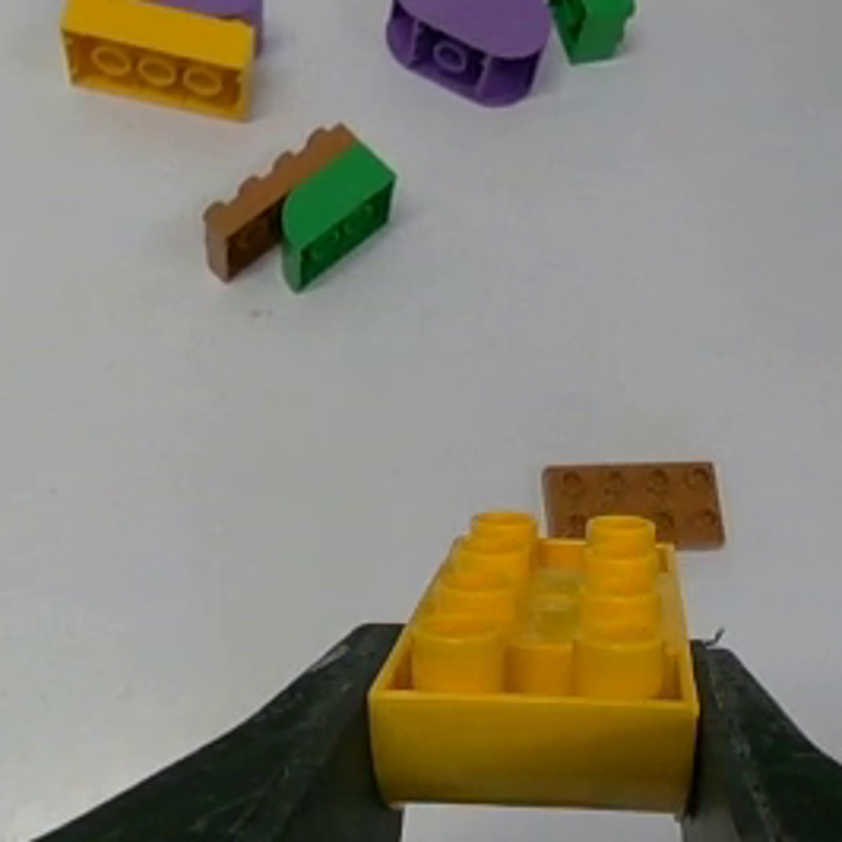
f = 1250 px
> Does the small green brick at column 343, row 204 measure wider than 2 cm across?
Yes.
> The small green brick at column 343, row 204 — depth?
42.8 cm.
